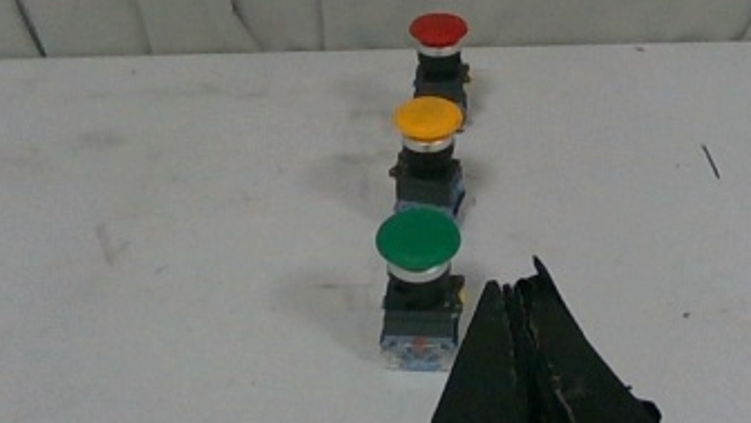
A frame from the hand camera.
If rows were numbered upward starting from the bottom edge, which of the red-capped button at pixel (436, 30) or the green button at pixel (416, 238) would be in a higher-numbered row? the red-capped button
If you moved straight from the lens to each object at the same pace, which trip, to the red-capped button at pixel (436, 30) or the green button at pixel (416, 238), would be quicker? the green button
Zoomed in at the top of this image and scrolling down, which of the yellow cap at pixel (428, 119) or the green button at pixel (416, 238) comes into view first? the yellow cap
